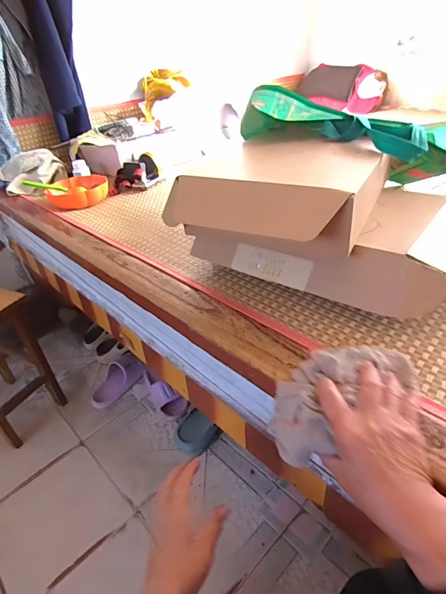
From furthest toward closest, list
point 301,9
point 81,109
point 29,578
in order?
point 301,9 > point 81,109 > point 29,578

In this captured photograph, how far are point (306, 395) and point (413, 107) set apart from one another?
2.050 m

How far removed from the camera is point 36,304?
1428mm

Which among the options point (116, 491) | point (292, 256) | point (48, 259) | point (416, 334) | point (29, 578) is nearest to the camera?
point (416, 334)

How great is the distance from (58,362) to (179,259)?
97.1cm

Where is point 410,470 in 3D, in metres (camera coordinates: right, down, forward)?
(0.163, 0.151, 0.315)

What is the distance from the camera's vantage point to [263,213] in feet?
1.539

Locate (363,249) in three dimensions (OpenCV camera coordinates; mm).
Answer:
(194, -65, 501)

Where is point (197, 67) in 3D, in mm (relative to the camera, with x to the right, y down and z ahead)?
(-149, -1321, 2086)

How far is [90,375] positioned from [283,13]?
2.064 m

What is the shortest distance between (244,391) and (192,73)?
2.100 m

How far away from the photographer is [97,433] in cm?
113.5

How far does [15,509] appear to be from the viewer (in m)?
0.934

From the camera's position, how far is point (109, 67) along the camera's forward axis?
1.901 metres

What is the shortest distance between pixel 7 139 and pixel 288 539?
1424 millimetres

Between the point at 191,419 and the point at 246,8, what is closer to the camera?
the point at 191,419

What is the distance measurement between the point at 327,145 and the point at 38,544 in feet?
3.523

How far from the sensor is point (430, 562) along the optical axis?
0.278 m

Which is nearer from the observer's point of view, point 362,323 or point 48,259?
point 362,323

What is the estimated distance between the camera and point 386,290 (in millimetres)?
494

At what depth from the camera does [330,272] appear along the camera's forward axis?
1.739 ft

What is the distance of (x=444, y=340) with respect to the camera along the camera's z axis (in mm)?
467

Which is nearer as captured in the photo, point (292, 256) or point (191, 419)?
point (292, 256)
